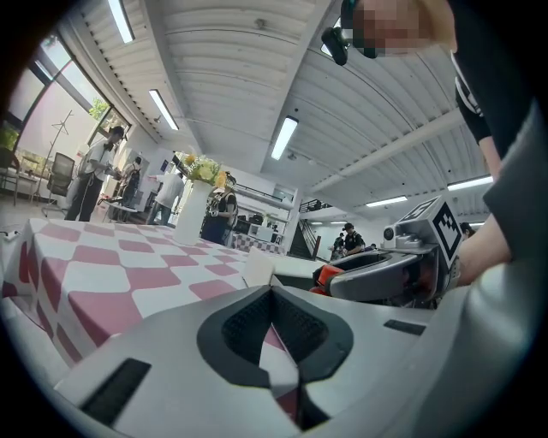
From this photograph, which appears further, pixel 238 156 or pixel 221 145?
pixel 238 156

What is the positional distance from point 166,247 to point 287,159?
3.477 meters

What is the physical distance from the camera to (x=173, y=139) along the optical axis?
126.20 inches

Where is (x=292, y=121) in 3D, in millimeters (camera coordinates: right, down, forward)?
(248, -1427, 1611)

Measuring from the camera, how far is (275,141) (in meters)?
2.696

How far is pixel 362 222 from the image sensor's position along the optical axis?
5090 millimetres

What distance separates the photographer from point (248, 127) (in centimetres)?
241.2

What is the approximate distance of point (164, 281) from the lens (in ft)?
0.535

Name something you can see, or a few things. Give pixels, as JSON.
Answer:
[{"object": "tablecloth", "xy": [103, 282]}]

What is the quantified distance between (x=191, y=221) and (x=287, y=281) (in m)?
0.392

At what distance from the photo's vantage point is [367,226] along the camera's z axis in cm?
486.0

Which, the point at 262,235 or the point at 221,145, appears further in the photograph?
the point at 221,145

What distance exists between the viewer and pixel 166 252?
0.270 m

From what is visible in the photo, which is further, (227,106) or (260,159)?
(260,159)

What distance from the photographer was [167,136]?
9.859 ft

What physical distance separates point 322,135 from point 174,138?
4.343 meters

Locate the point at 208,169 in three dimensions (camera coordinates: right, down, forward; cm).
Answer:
(-24.7, -18.2, 43.1)

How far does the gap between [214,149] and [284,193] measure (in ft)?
9.187
